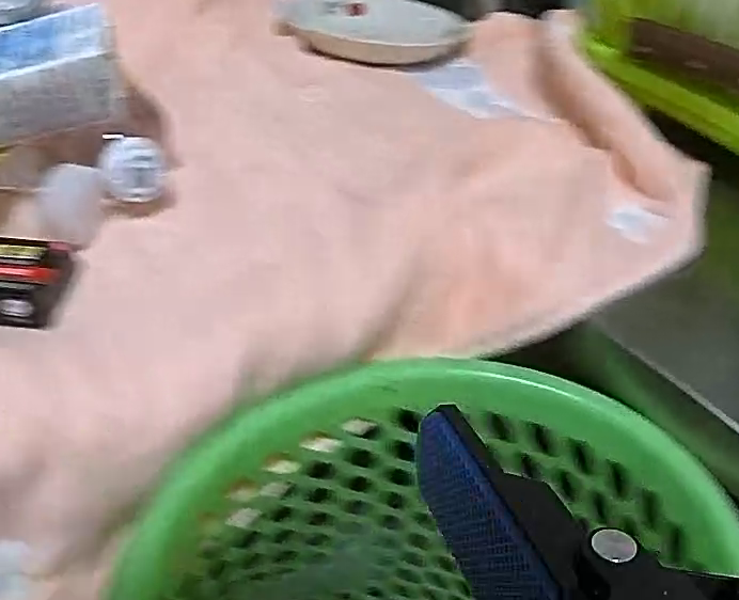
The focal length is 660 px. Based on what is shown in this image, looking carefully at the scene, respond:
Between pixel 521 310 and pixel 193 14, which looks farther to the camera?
pixel 193 14

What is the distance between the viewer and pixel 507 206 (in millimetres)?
368

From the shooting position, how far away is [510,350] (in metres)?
0.328

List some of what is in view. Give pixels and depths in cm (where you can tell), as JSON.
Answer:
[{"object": "shallow bowl", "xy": [371, 25], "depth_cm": 62.8}, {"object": "green mesh basket", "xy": [285, 473]}]

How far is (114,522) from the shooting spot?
246 mm

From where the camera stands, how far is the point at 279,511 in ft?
1.031

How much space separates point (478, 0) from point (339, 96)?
0.986 feet

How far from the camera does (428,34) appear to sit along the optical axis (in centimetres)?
60.6

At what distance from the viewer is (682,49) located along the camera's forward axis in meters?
0.397

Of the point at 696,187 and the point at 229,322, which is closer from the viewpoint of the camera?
the point at 229,322

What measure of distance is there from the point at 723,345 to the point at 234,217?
269mm

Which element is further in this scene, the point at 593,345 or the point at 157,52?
the point at 157,52

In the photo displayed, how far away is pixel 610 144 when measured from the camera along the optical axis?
1.398 ft

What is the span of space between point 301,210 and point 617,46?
30.0 centimetres

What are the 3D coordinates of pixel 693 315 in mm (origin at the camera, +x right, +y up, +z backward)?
(176, -12, -323)

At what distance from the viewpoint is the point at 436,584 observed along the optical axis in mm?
402

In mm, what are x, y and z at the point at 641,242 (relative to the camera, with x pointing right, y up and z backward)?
(160, 28, -359)

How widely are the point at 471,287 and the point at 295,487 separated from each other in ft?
0.430
